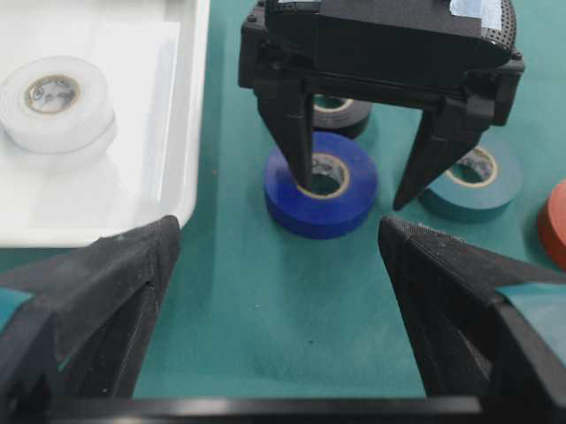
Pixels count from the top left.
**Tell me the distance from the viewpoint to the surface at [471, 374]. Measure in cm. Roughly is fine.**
12cm

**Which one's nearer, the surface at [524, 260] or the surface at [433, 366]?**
the surface at [433, 366]

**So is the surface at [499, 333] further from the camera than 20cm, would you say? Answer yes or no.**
no

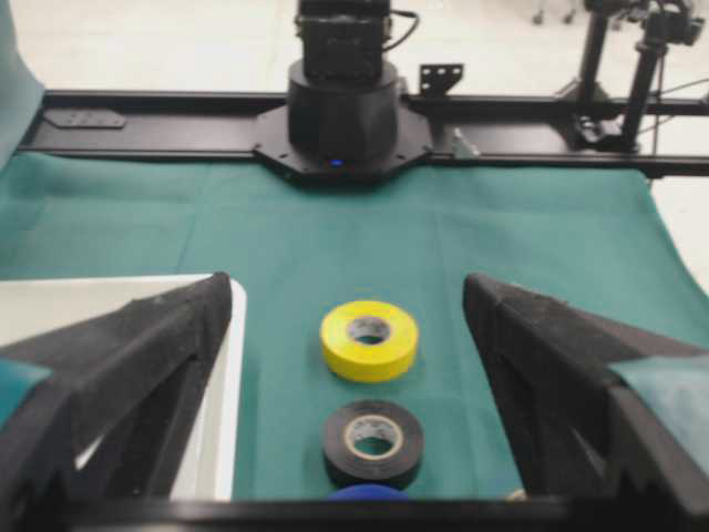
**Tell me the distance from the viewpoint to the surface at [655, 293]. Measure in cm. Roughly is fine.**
62cm

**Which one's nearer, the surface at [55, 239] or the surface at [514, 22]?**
the surface at [55, 239]

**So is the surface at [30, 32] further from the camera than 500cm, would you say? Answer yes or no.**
no

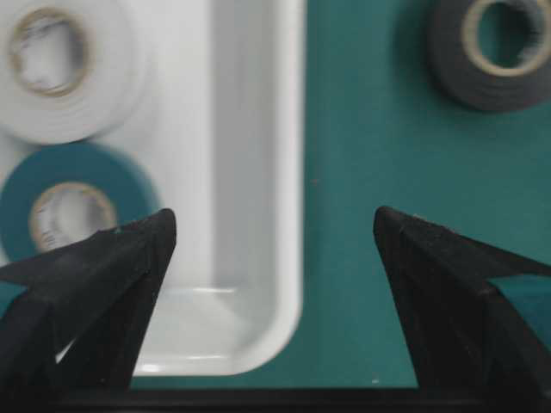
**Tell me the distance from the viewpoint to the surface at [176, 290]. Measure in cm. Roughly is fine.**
27cm

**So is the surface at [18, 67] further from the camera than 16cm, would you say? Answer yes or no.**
yes

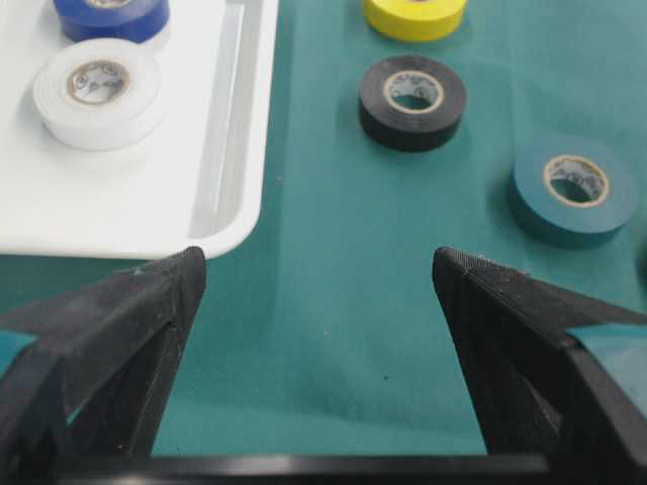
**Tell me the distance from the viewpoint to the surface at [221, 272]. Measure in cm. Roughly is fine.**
35cm

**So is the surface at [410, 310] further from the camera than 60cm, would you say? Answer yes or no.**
no

